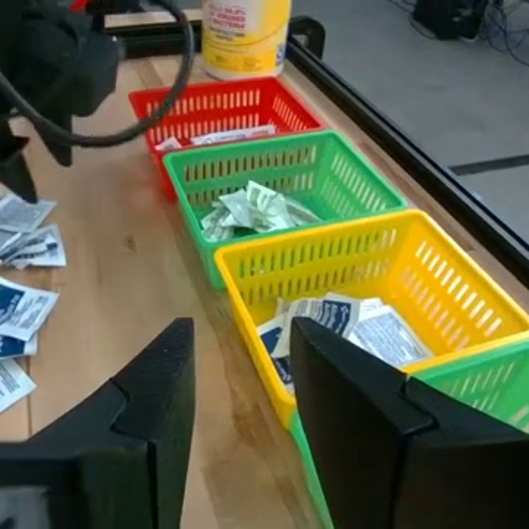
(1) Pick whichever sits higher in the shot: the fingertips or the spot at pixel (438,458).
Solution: the fingertips
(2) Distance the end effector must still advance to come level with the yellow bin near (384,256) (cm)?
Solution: 22.8 cm
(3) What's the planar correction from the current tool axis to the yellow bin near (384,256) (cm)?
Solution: 11.6 cm to the right, 6.0 cm down
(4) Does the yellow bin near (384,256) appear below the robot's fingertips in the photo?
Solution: no
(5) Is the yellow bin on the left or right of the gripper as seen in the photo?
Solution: right
